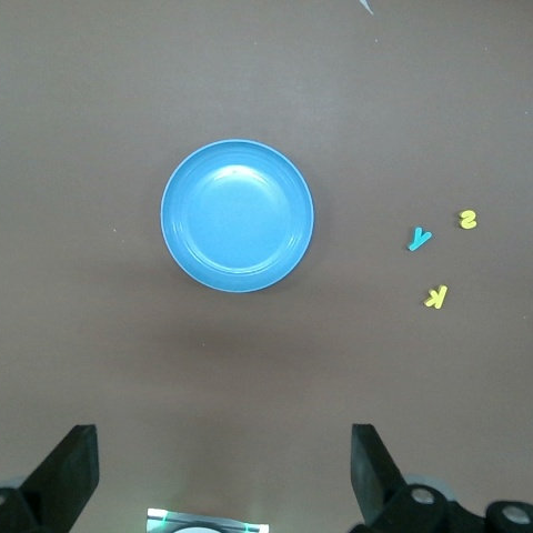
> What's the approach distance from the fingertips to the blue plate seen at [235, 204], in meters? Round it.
I'd say 0.41 m.
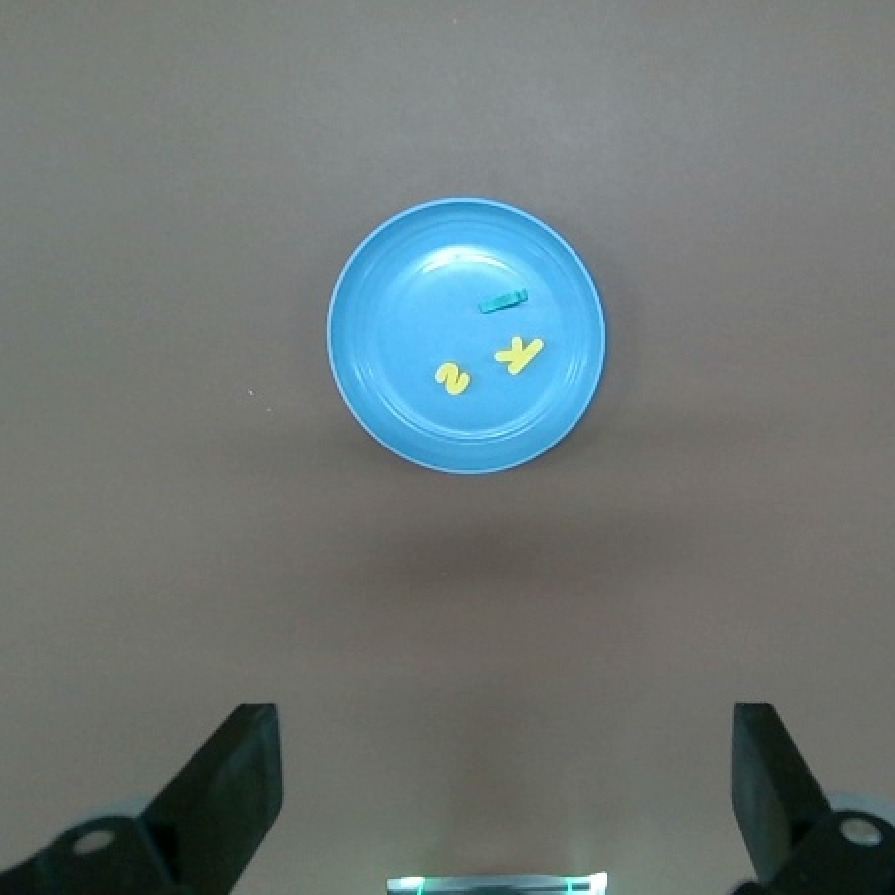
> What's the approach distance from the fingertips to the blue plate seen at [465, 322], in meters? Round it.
I'd say 0.41 m.
